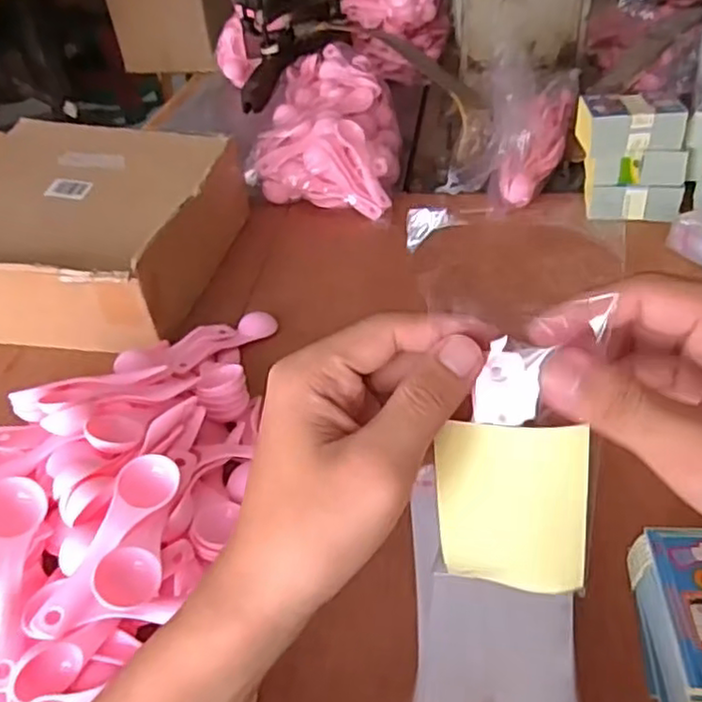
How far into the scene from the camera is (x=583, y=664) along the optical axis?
370mm

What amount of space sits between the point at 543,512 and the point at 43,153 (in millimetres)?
675

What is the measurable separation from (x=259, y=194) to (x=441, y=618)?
0.574 m

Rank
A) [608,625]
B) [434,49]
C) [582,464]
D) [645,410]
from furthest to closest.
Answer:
[434,49]
[608,625]
[582,464]
[645,410]

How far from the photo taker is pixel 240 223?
78.1 centimetres

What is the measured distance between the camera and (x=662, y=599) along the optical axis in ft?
1.173

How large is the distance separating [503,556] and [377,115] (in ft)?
2.415

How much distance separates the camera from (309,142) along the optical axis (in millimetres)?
782

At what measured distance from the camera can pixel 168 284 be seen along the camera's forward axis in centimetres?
60.5

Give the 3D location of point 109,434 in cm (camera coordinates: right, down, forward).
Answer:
(-15.6, 5.4, 43.8)

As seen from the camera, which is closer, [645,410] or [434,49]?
[645,410]

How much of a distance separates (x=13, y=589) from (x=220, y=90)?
0.991 metres

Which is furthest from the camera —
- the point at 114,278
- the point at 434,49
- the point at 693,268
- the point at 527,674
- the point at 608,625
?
the point at 434,49

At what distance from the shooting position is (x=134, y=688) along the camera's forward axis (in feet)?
0.752

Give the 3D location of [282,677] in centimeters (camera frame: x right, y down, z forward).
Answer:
(-3.9, 18.5, 38.1)

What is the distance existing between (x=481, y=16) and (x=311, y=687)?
0.898 metres

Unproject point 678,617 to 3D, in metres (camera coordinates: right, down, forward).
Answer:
(0.173, 0.140, 0.346)

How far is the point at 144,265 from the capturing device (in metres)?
0.563

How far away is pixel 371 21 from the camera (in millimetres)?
1090

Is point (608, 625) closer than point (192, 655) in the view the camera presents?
No

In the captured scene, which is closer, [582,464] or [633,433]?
[633,433]

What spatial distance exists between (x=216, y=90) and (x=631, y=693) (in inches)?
43.73

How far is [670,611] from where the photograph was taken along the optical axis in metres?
0.350
